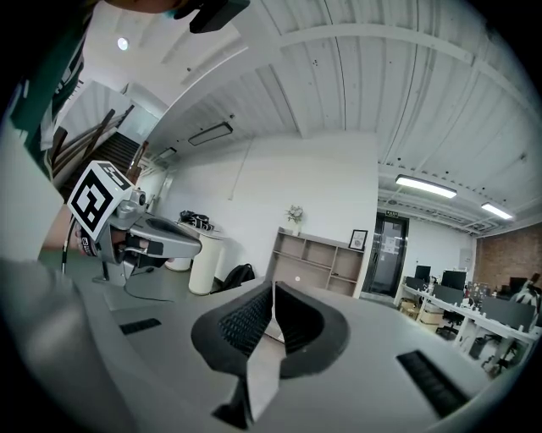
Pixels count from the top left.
- Determine the distance from the surface at (x=263, y=219) to the surface at (x=198, y=222). In metres, please.
- About 0.85 m, straight-line.
- Identify whichever of the surface at (x=186, y=189) and the surface at (x=274, y=123) lies farther from the camera.
- Probably the surface at (x=186, y=189).
- How much distance separates the camera from the surface at (x=223, y=150), in metres?
- About 2.51 m from the camera.
- which is nearer, the surface at (x=228, y=159) or the surface at (x=263, y=219)
- The surface at (x=263, y=219) is nearer the lens.
